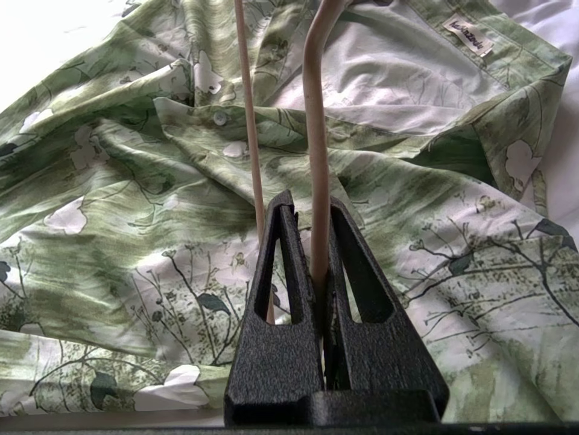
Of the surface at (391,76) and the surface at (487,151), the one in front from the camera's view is the surface at (487,151).
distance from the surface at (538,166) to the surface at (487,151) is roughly 57 millimetres
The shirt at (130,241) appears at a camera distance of 294 millimetres.
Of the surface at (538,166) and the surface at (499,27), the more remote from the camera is the surface at (499,27).
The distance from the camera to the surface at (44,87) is 402 millimetres.
